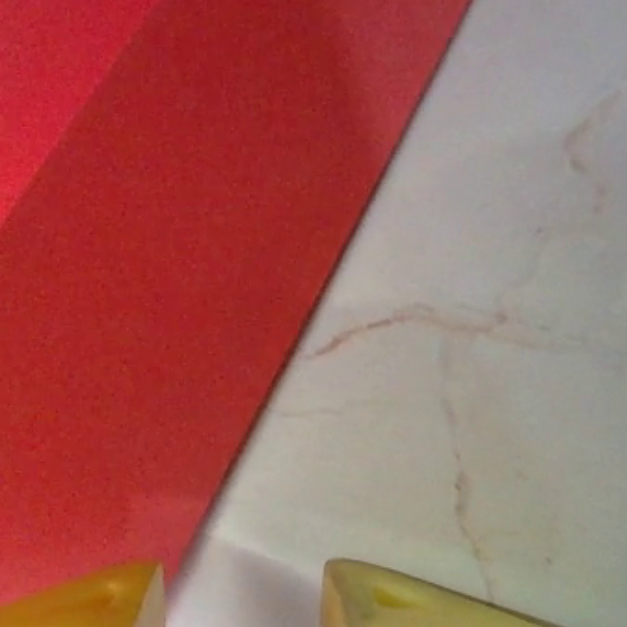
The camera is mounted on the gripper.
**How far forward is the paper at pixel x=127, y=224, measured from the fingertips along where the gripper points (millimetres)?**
6 mm

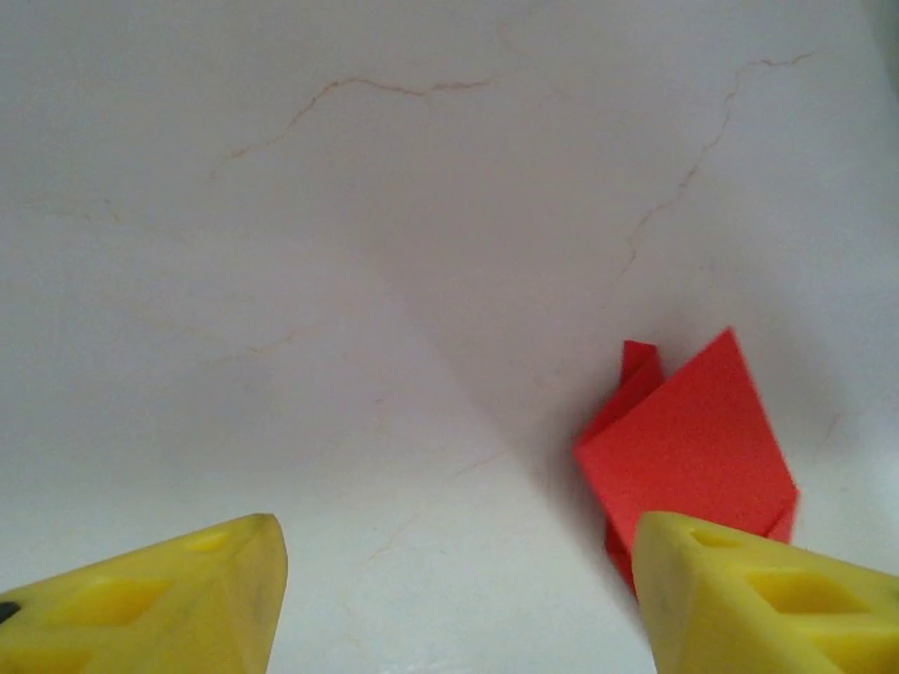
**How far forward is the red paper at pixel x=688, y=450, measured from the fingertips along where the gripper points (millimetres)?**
140 mm

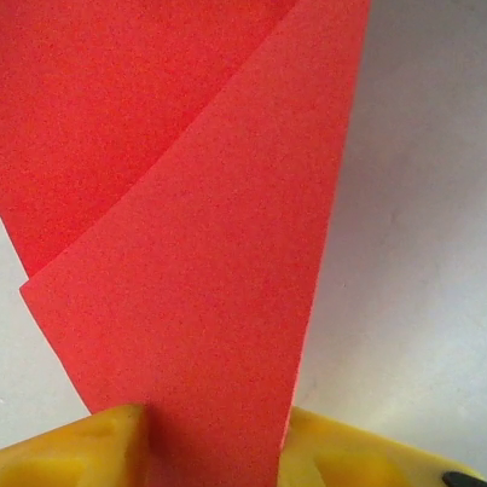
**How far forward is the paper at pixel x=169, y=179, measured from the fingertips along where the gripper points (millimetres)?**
22 mm

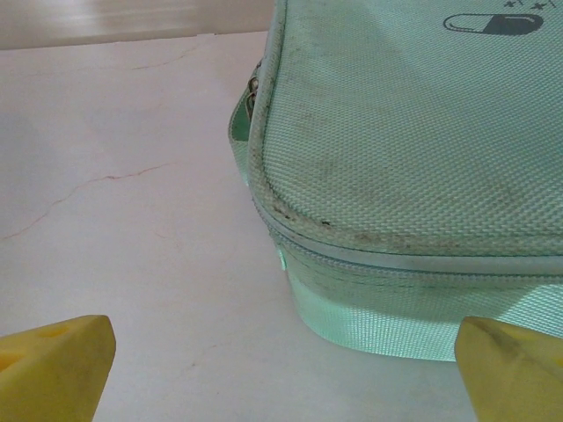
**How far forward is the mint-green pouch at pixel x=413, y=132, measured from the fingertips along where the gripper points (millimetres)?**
43 mm

